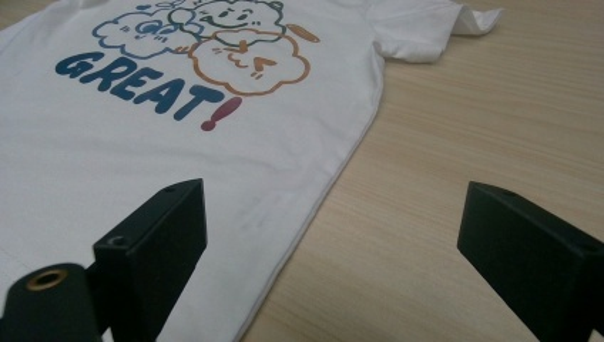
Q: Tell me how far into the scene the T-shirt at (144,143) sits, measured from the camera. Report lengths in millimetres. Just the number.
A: 191
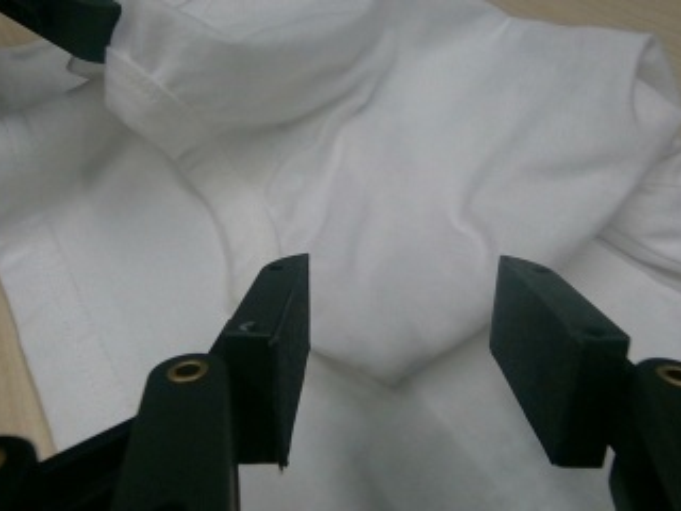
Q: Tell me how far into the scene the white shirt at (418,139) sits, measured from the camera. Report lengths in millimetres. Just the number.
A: 185
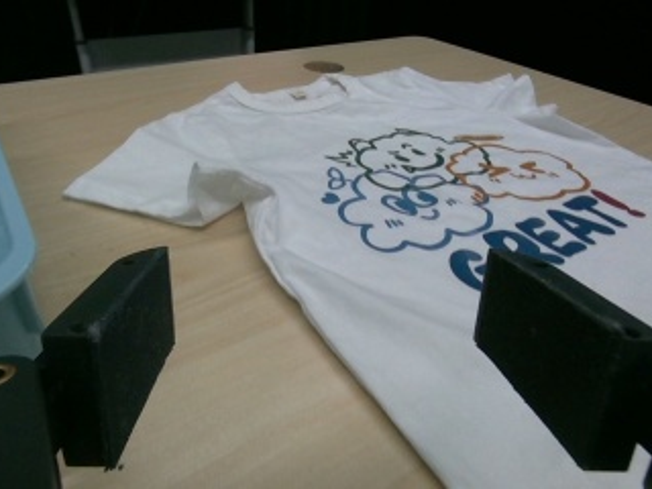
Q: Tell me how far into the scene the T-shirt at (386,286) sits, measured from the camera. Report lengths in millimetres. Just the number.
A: 231
